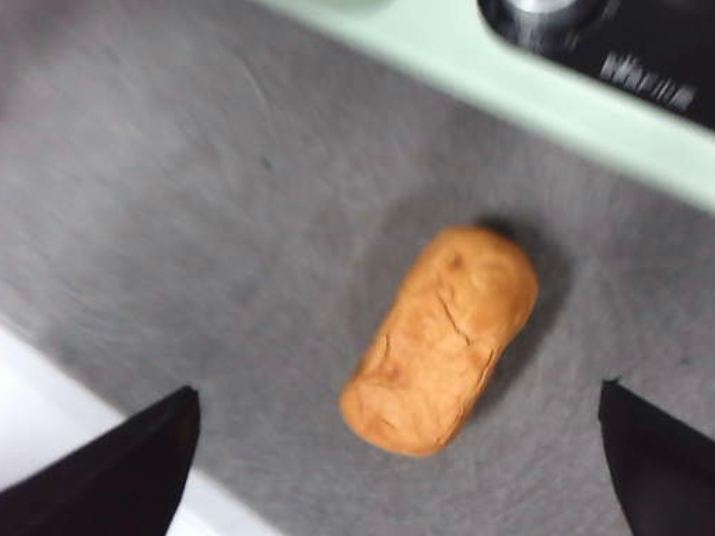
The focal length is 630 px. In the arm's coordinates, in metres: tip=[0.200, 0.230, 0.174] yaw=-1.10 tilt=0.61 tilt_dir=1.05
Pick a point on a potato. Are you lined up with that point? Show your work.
Potato: at (440, 342)
Going straight down, the gripper lands at: (523, 371)
Offset right in the picture ≈ -0.021 m
Offset up in the picture ≈ 0.011 m
Picture right, in the arm's axes = (cos(yaw), sin(yaw)) = (cos(-1.10), sin(-1.10)) = (0.454, -0.891)
Picture up, in the arm's axes = (-sin(yaw), cos(yaw)) = (0.891, 0.454)
Move = offset right * picture right + offset up * picture up = -0.021 * (0.454, -0.891) + 0.011 * (0.891, 0.454) = (0.000, 0.024) m
Target = tip + move = (0.200, 0.230) + (0.000, 0.024) = (0.200, 0.254) m
Distance to move = sqrt(0.000^2 + 0.024^2) = 0.024 m
Lined up (within 0.02 m)? 0.024 >= 0.02, so no
